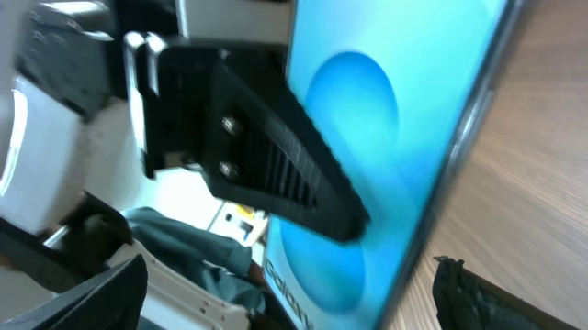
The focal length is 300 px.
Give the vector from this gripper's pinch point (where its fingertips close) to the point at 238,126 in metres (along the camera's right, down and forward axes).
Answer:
(-0.018, -0.048, 0.010)

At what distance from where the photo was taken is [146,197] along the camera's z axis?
257.2 cm

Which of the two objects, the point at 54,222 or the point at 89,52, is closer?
the point at 89,52

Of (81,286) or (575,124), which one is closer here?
(81,286)

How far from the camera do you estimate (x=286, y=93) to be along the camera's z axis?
0.332 ft

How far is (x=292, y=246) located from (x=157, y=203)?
8.906 ft

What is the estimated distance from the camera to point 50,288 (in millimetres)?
310

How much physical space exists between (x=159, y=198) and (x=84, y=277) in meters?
2.445

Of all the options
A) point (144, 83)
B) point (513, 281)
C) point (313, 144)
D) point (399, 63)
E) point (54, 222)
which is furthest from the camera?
point (54, 222)

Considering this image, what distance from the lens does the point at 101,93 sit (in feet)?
0.651

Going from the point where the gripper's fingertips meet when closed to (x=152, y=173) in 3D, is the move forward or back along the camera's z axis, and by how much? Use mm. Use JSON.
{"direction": "forward", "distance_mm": 41}

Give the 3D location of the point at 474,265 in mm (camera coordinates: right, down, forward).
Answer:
(205, 113, 330)

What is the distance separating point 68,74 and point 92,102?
2.1 cm

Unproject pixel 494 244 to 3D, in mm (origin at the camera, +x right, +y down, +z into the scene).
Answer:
(222, 88, 322)

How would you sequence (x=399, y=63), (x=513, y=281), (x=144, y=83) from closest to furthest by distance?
(x=399, y=63) → (x=144, y=83) → (x=513, y=281)

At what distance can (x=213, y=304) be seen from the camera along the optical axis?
1.232 feet

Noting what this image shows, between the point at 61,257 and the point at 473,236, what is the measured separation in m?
0.453

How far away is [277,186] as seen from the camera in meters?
0.103

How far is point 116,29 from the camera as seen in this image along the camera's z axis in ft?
0.601

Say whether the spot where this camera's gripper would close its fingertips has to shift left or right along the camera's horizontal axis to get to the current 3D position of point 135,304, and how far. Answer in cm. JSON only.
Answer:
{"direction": "left", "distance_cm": 4.7}

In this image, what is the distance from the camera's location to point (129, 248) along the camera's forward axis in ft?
1.166

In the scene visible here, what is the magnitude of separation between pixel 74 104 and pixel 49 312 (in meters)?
0.193

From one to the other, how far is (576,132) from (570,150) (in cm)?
2.3

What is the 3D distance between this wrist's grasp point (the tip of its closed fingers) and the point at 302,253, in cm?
3.2

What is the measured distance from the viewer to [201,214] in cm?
260.5

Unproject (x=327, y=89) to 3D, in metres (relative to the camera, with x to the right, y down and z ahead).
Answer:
(0.011, -0.022, 0.086)

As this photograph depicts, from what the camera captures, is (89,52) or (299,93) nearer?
(299,93)
